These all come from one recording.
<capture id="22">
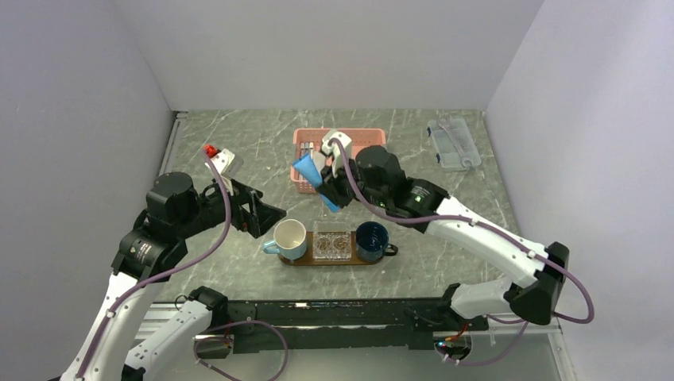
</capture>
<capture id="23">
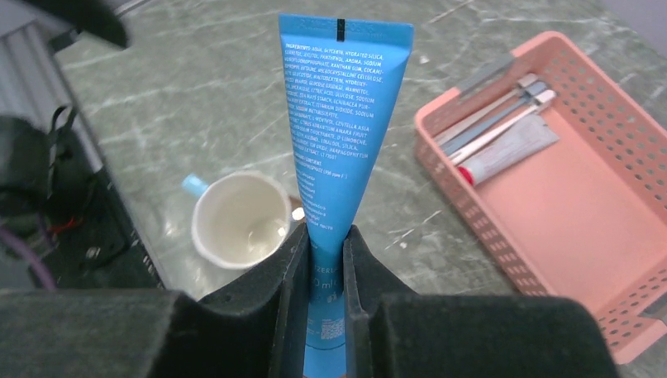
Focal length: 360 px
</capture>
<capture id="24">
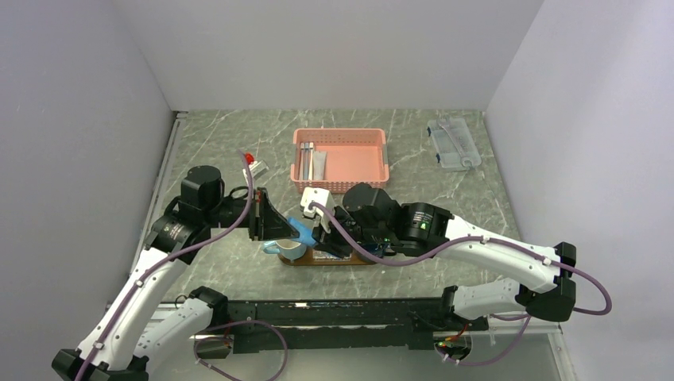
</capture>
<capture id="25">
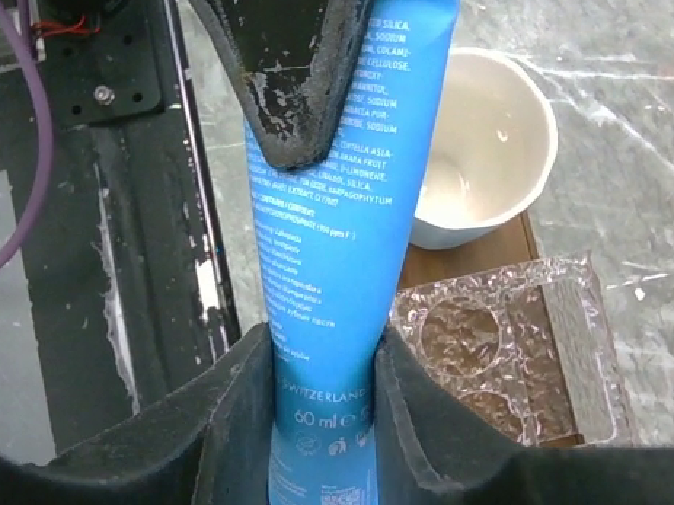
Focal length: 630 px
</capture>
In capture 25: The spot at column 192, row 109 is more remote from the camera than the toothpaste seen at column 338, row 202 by 11.9 inches.
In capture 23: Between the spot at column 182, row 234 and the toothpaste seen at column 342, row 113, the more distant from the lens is the spot at column 182, row 234.
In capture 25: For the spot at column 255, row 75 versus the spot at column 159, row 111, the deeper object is the spot at column 159, row 111.
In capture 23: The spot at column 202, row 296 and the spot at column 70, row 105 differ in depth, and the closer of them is the spot at column 202, row 296.
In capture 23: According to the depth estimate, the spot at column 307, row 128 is 4.6 inches from the camera.
